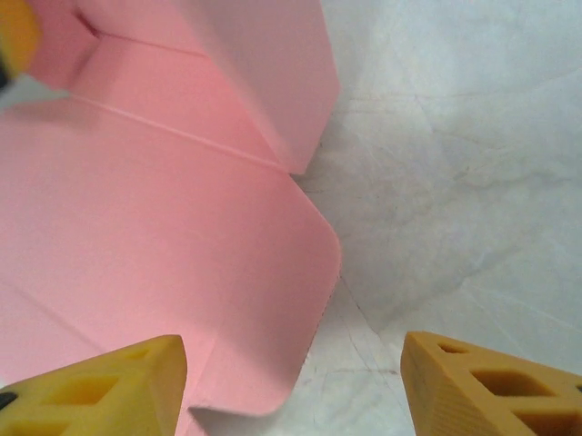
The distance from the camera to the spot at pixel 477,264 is 142 millimetres.
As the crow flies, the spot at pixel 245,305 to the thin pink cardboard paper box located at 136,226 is 66 millimetres.
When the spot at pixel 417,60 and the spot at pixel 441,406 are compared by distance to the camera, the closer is the spot at pixel 441,406.
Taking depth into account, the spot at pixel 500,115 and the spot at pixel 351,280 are 93 millimetres apart.
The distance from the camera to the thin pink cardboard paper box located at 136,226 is 171 millimetres.
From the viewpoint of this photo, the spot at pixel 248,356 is 147 millimetres away.
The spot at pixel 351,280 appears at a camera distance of 151 millimetres.
